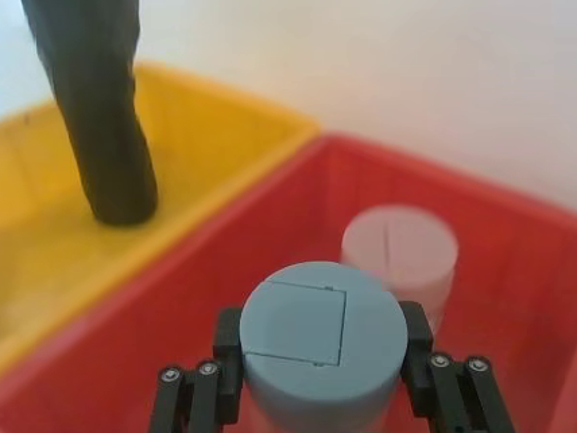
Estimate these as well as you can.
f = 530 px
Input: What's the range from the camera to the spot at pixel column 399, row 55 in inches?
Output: approximately 14.6 inches
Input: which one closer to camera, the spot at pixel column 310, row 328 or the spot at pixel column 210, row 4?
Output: the spot at pixel column 310, row 328
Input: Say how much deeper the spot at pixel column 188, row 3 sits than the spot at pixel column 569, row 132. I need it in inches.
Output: approximately 5.4 inches
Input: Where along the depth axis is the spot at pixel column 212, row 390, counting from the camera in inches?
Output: approximately 5.6 inches
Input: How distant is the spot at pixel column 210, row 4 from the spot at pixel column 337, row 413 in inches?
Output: approximately 15.5 inches
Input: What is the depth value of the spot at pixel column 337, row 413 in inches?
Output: approximately 5.6 inches
